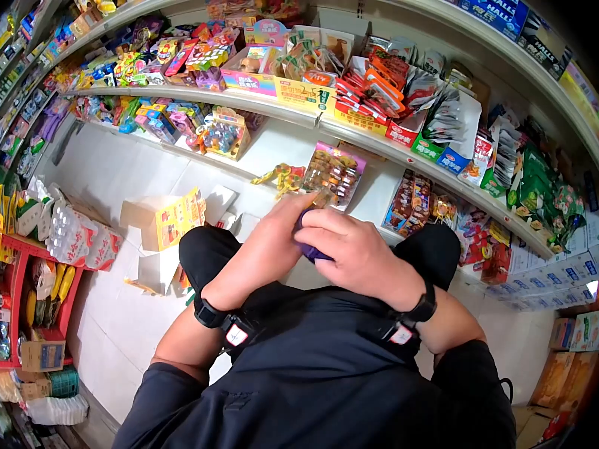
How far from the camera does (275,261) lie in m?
0.279

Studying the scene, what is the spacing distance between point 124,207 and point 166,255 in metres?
0.303

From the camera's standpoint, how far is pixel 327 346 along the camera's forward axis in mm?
281

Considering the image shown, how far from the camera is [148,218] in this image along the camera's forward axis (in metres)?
0.939

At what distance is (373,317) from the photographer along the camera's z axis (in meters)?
0.318

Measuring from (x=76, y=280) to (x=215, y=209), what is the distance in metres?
0.992

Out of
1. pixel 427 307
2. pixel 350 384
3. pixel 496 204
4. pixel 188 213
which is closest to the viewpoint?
pixel 350 384

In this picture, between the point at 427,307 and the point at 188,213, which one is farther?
the point at 188,213

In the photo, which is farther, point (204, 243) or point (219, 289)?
point (204, 243)

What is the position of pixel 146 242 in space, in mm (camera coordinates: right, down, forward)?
(-708, 82, 895)

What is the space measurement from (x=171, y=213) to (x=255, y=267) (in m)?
0.917

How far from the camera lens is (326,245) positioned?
0.857ft

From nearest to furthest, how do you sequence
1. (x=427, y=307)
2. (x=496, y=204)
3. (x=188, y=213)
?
(x=427, y=307) → (x=496, y=204) → (x=188, y=213)

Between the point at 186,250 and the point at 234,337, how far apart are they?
0.300 metres

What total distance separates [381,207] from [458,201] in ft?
1.232

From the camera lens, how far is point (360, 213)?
87.4 cm

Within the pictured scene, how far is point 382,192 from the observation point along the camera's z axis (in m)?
0.894

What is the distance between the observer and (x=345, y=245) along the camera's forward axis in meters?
0.251

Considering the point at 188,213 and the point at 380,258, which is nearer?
the point at 380,258

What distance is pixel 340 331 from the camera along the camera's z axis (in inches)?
11.82

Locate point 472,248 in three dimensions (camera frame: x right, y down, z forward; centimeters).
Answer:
(70.5, 9.3, 73.5)

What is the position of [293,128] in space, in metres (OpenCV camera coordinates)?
(-0.021, -0.446, 1.007)

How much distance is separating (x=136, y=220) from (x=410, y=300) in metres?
1.100
